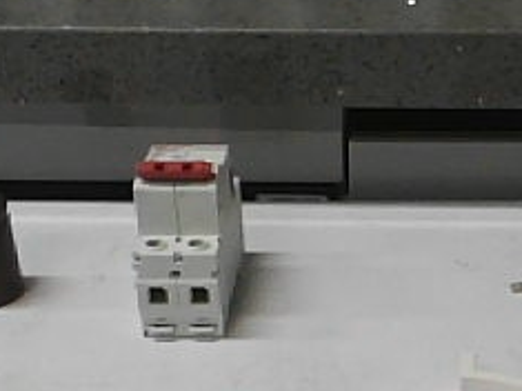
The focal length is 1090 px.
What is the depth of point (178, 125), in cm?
56.6
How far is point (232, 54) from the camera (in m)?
0.533
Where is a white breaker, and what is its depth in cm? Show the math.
Position in the image: (187, 187)
Edges: (188, 145), (188, 336)
Span in the image = 336 − 145 = 191 px
Real span ≈ 8.2 cm
Depth = focal length × real span / span in the image = 1090 × 8.2 / 191 = 46.8 cm
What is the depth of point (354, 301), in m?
0.499
